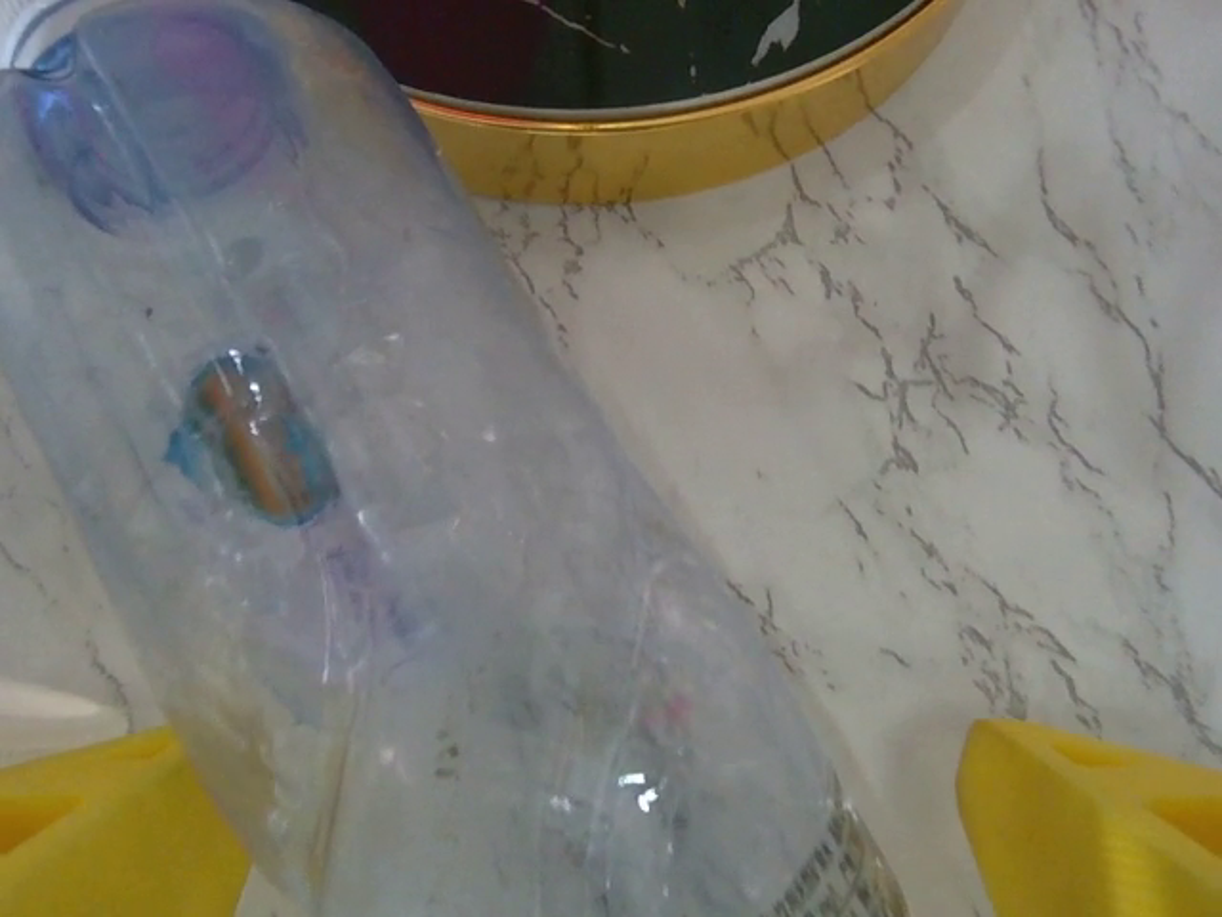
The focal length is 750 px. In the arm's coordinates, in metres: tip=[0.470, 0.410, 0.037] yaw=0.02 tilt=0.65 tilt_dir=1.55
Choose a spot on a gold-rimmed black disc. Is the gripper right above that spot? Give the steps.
Gold-rimmed black disc: pixel (669, 125)
Going straight down, the gripper lands at: (612, 736)
Error right in the picture ≈ 0.007 m
Error up in the picture ≈ 0.086 m
Picture right, in the arm's axes = (cos(yaw), sin(yaw)) = (cos(0.02), sin(0.02)) = (1.000, 0.020)
Picture up, in the arm's axes = (-sin(yaw), cos(yaw)) = (-0.020, 1.000)
Move = error right · picture right + error up · picture up = 0.007 · (1.000, 0.020) + 0.086 · (-0.020, 1.000) = (0.005, 0.086) m
New position = tip + move = (0.470, 0.410) + (0.005, 0.086) = (0.475, 0.496) m
Length of the move = √(0.005² + 0.086²) = 0.086 m
Lined up (within 0.02 m)? 0.086 ≥ 0.02, so no
